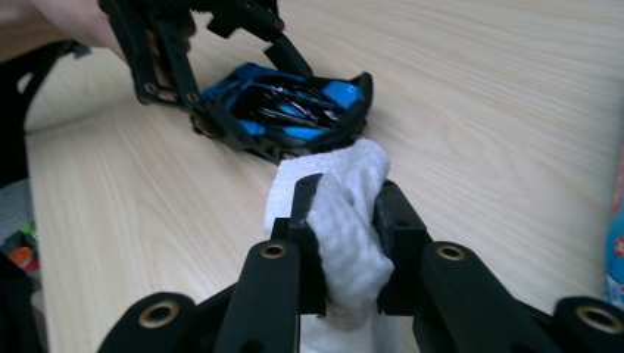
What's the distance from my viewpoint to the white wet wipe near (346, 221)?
7.9 cm.
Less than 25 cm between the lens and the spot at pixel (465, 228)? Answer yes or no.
Yes.
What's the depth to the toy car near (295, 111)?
20.1 cm.
